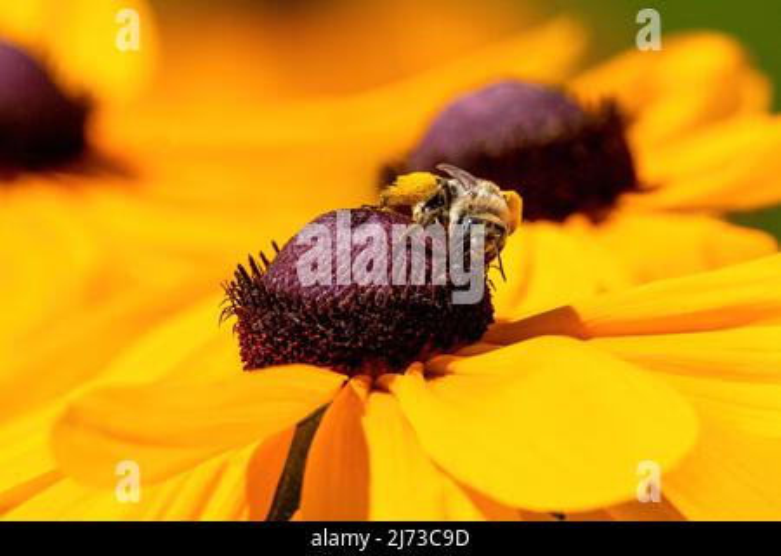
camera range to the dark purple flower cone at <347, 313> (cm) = 17.4
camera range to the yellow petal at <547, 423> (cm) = 15.7
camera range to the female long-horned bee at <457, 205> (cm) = 17.3
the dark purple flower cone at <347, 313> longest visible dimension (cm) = 1.9
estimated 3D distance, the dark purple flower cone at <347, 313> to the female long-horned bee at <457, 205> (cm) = 1.1
